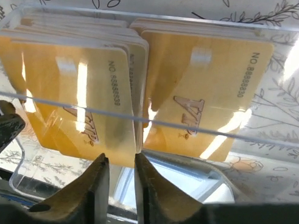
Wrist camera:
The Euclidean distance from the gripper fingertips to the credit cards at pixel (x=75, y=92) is 4.7 cm.
